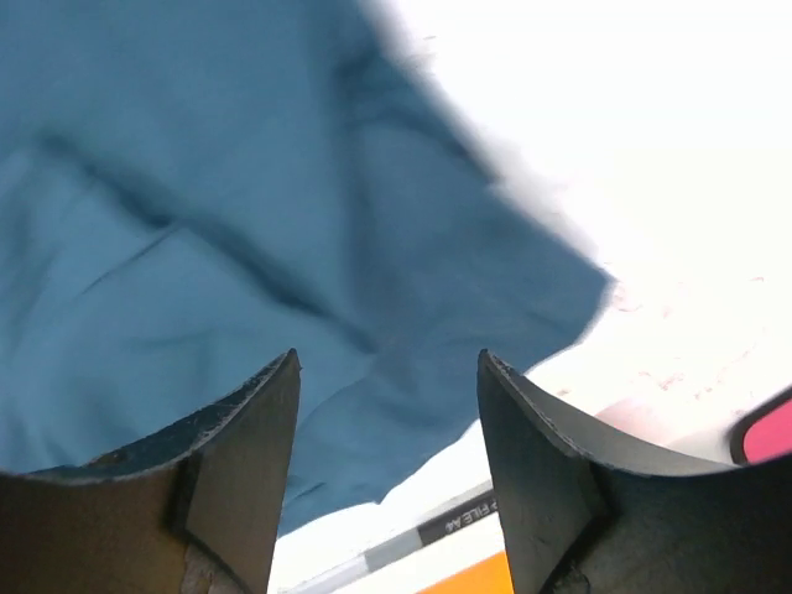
Question: What distance separates the teal shirt at (223, 210) from the camera in m? Format: JSON
Answer: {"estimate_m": 0.212}

Question: From the wrist camera, does the teal shirt at (223, 210) show up left or right of the gripper? Format: JSON
Answer: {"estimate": "left"}

